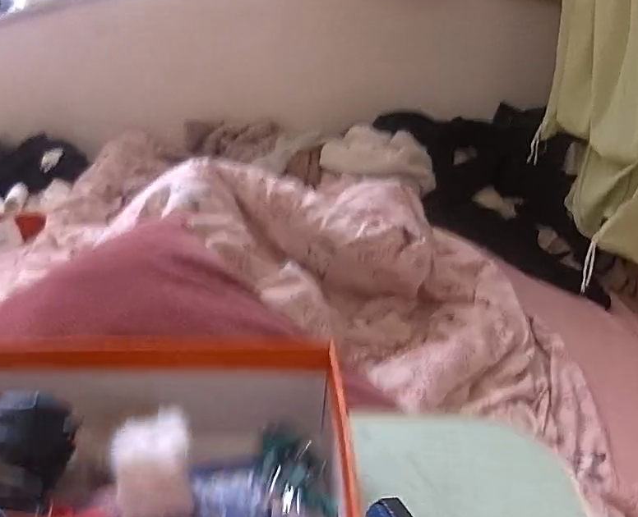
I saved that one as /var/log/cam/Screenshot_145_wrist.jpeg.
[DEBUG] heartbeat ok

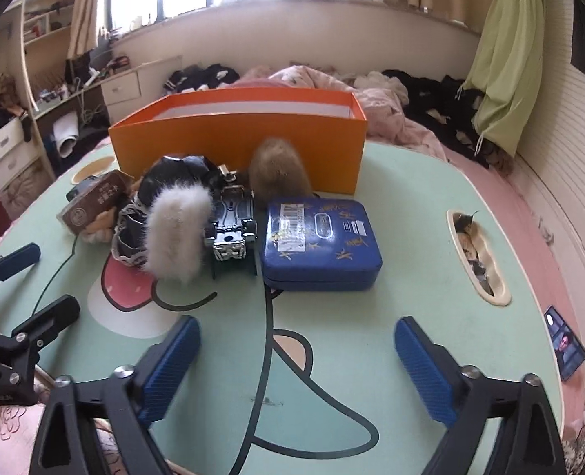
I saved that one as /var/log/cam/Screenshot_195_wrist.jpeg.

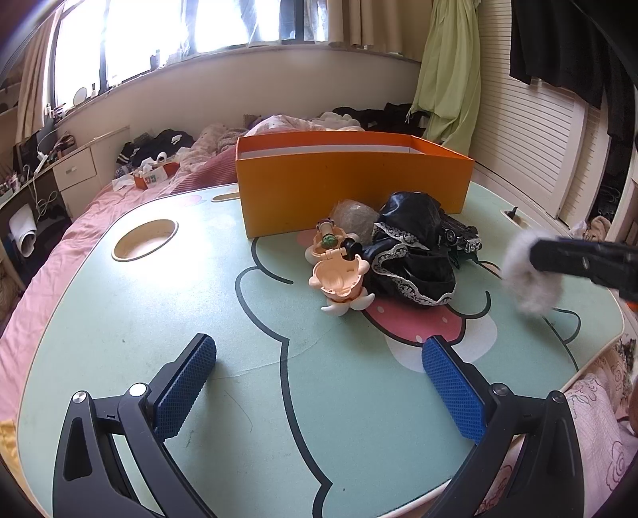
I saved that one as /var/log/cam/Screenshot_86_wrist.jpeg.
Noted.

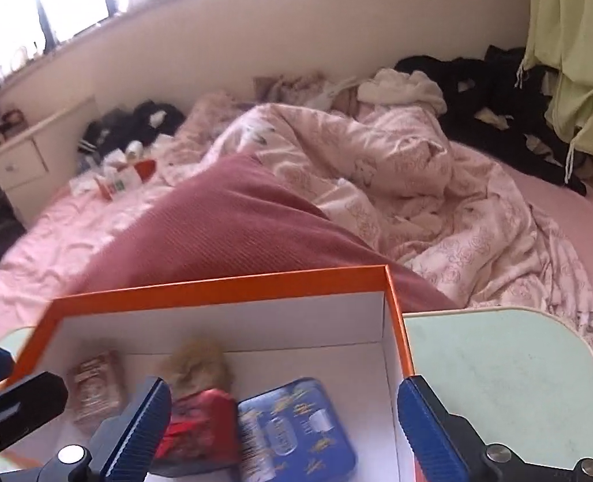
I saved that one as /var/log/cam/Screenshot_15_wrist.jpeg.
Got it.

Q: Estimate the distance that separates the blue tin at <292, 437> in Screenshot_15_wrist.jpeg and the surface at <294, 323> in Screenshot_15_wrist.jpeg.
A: 75 millimetres.
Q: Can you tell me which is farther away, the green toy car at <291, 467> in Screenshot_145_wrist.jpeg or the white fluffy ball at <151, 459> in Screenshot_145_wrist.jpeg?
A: The green toy car.
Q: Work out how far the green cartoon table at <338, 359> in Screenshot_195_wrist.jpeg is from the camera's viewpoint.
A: 107 millimetres.
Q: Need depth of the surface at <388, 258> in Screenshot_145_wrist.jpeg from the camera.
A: 663 millimetres.
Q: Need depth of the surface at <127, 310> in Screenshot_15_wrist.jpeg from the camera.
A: 220 millimetres.
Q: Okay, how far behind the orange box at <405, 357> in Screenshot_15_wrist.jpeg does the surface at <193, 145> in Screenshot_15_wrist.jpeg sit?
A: 900 millimetres.
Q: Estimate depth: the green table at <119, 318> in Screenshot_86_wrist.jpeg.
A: 124 millimetres.
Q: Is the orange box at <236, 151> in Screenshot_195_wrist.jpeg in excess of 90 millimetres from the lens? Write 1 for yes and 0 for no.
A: 1
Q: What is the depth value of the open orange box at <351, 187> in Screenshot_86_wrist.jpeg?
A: 192 millimetres.
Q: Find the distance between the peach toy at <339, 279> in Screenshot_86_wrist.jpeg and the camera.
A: 129 millimetres.
